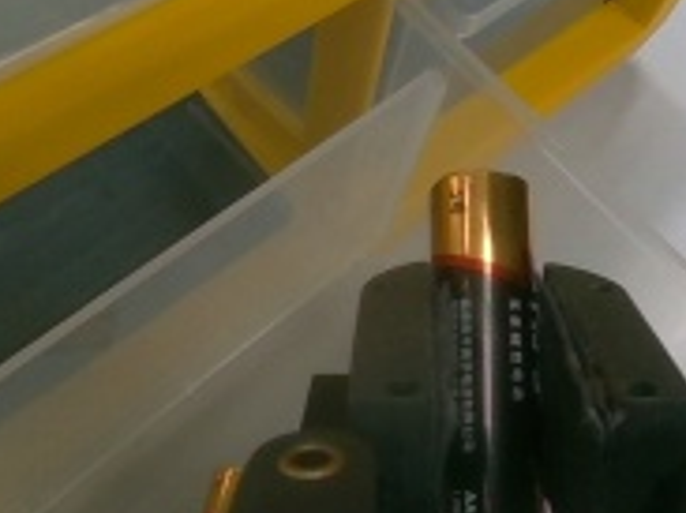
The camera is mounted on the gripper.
### Find the distance between pixel (462, 353) and the camera.
approx. 90 mm

### From this vantage point, how far off is pixel (99, 320)?
approx. 121 mm

### What's the distance to pixel (522, 35) from the camera position?
approx. 227 mm

